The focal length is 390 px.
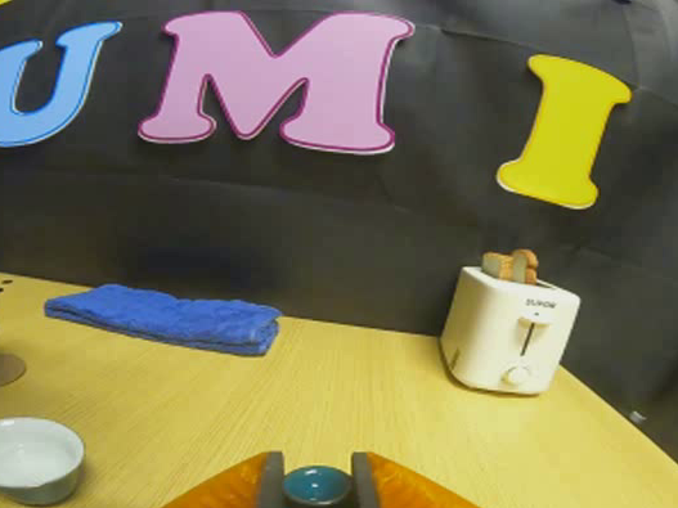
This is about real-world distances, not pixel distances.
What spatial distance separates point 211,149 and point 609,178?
2.022ft

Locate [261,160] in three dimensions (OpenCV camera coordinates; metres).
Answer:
(-0.105, -0.155, 0.531)

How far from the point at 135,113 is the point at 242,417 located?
52.1 centimetres

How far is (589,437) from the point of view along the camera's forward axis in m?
0.31

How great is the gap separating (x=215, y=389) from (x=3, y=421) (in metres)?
0.21

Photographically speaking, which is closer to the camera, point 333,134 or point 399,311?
point 333,134

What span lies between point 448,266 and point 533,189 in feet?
0.64

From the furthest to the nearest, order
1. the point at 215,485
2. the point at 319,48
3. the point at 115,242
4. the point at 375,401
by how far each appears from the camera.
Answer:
the point at 115,242 > the point at 319,48 > the point at 375,401 > the point at 215,485

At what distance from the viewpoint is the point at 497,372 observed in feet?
1.29

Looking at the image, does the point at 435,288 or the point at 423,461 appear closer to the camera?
the point at 423,461

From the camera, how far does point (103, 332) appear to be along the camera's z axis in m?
0.42

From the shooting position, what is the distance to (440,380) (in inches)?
17.18

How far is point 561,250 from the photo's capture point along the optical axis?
54.5 centimetres

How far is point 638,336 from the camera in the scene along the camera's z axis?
1.824 feet

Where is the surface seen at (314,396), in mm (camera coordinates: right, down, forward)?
(-23, 155, 354)

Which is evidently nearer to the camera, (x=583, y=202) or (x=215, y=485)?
(x=215, y=485)

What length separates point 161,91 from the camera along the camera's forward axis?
49.2cm

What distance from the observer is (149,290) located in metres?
0.60

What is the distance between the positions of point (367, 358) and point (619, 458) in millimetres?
354

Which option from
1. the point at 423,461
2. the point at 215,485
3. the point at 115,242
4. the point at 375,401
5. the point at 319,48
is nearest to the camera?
the point at 215,485

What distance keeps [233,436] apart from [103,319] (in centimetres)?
29.3

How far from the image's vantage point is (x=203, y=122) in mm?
511

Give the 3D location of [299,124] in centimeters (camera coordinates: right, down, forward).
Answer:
(-5.1, -20.9, 51.1)
